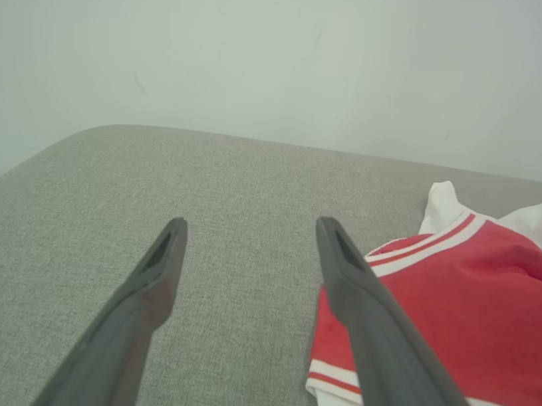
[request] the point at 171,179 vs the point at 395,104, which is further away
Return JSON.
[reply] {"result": "point at 395,104"}
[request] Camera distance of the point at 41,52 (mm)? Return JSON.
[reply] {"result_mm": 566}
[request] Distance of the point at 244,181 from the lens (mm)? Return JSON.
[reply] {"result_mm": 339}
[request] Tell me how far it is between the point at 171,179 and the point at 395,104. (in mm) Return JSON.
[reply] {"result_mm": 434}
